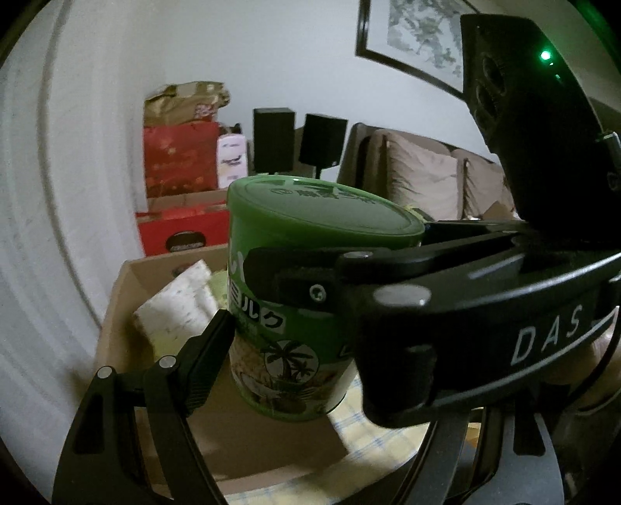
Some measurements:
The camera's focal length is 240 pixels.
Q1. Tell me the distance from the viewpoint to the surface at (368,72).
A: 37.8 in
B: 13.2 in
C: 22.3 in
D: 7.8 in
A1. A: 37.8 in

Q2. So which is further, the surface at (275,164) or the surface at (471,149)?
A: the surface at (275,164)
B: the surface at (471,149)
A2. B: the surface at (471,149)

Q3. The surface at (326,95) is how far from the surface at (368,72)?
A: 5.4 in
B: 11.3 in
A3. B: 11.3 in

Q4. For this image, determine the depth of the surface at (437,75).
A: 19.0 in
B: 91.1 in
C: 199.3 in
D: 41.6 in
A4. D: 41.6 in

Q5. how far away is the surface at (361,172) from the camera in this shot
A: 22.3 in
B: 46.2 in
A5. B: 46.2 in

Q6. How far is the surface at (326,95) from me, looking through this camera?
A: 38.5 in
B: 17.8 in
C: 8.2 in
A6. A: 38.5 in

